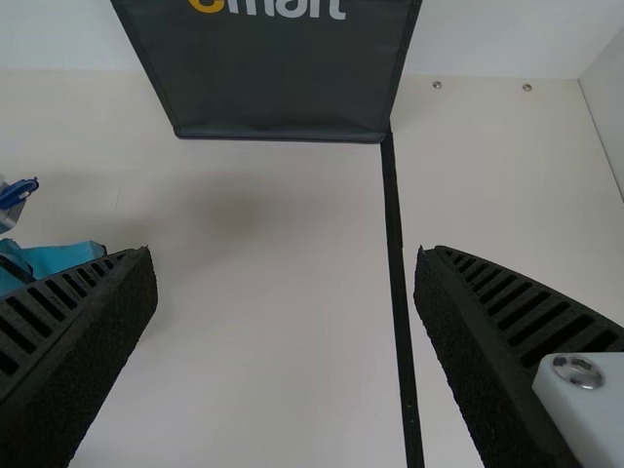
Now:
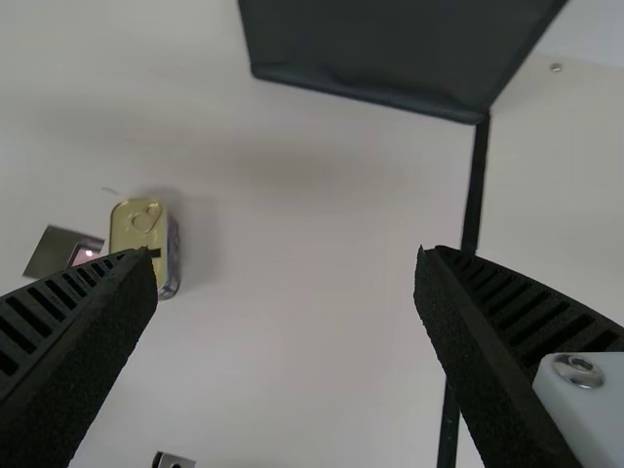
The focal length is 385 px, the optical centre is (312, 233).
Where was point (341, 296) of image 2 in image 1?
[290, 314]
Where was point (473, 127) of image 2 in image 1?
[378, 145]
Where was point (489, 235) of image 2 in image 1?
[410, 233]
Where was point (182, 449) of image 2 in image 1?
out of view
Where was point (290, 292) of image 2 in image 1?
[242, 320]
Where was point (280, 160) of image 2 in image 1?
[213, 205]
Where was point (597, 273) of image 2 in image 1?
[507, 246]
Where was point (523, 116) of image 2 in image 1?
[418, 128]
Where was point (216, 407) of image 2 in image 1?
[190, 444]
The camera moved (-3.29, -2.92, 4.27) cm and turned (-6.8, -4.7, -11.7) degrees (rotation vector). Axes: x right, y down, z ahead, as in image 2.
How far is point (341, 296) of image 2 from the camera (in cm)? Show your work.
In image 1: (290, 314)
Lens distortion: small
Corrected for the turn = (290, 314) rotated by (6.8, 4.7, 11.7) degrees = (310, 265)
Disparity in x = 310 - 341 = -31 px
Pixels from centre = 310 - 312 = -2 px
Depth = (focal length * move right - pixels from centre * move ahead) / disparity = (385 * (-3.29) - (-2) * 4.27) / (-31) = (-1266.65 - (-8.54)) / (-31) = -1258.11 / (-31) = 40.6 cm
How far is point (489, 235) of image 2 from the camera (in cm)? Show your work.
In image 1: (410, 233)
Lens distortion: small
Corrected for the turn = (410, 233) rotated by (6.8, 4.7, 11.7) degrees = (447, 211)
Disparity in x = 447 - 489 = -42 px
Pixels from centre = 447 - 312 = 135 px
Depth = (focal length * move right - pixels from centre * move ahead) / disparity = (385 * (-3.29) - 135 * 4.27) / (-42) = (-1266.65 - 576.45) / (-42) = -1843.1 / (-42) = 43.9 cm
